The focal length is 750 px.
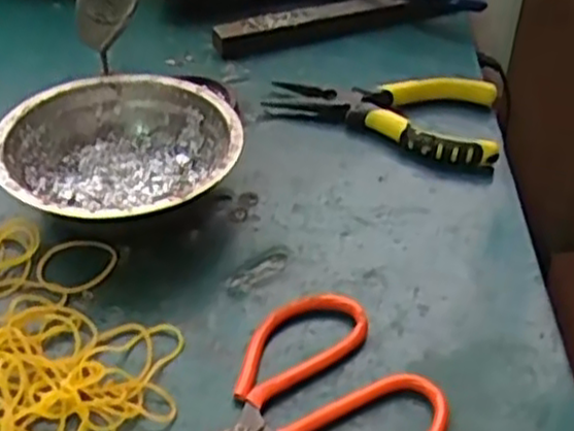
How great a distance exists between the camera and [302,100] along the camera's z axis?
48.6 centimetres

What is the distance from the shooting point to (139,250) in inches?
15.48

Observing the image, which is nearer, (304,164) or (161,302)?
(161,302)

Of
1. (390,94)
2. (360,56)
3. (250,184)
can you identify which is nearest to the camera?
(250,184)

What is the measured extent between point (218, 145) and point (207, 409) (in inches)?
6.27

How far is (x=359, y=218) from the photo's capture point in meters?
0.415

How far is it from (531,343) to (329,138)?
0.183 meters

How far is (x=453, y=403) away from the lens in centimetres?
31.9

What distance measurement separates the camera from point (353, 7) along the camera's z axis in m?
0.548

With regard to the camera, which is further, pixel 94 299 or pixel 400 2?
pixel 400 2

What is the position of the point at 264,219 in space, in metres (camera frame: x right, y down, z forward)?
(-0.012, 0.002, 0.412)

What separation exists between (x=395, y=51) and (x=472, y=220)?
0.610 ft

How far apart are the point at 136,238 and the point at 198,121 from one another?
0.082 meters

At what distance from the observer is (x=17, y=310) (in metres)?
0.353

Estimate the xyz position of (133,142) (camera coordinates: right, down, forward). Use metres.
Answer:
(-0.088, -0.042, 0.433)

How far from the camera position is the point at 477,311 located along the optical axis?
0.365m

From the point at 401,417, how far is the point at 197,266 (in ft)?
0.431

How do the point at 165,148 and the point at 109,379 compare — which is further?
the point at 165,148

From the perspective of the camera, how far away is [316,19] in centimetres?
54.6

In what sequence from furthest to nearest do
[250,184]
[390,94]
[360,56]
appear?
[360,56] → [390,94] → [250,184]

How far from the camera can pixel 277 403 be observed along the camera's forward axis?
31.9 cm

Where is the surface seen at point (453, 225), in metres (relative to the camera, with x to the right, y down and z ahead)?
(0.092, 0.005, 0.410)

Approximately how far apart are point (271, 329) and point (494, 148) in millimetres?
183
